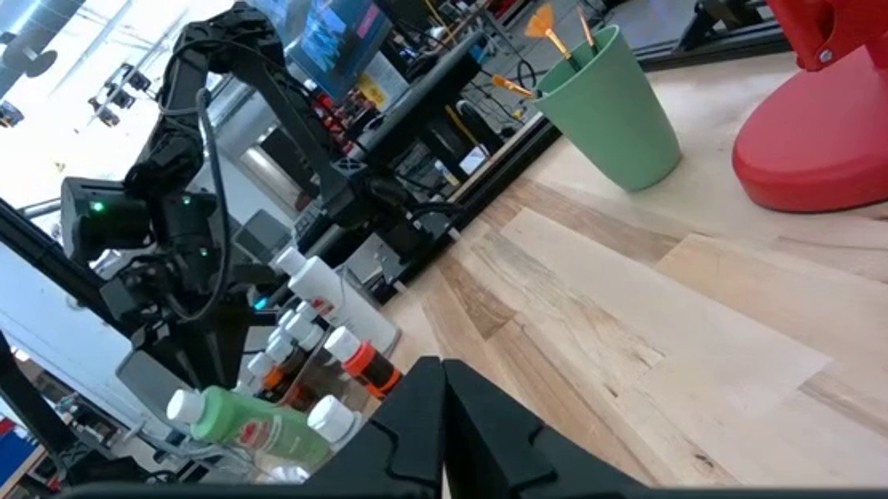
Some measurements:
For a 3.7 cm opening, is the bottle seen at (317, 282) narrow enough? Reply YES or NO. NO
Along the viewing direction, how far away is the green cup? 41.0 cm from the camera.
how long the bottle seen at (317, 282) in real life Approximately 17.0 cm.
Compute the depth of the bottle seen at (317, 282) in camera coordinates. Roughly 59.5 cm.
